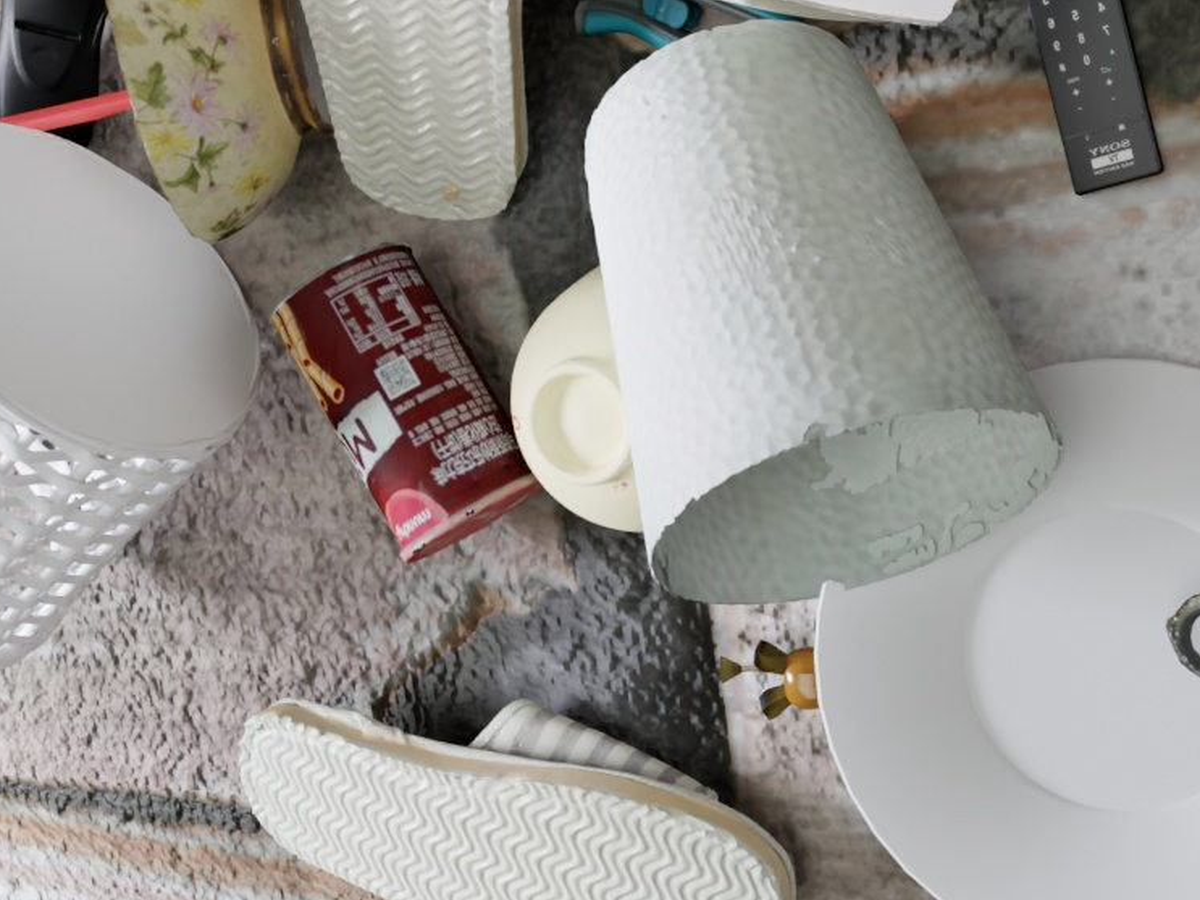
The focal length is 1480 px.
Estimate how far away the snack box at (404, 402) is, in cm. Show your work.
Edge pixels: (334, 266), (477, 531)
Real size ≈ 12.9 cm
Size in pixels = √((477 - 334)² + (531 - 266)²) = 301 px
Depth = focal length × real size / size in pixels = 1480 × 12.9 / 301 = 63.4 cm
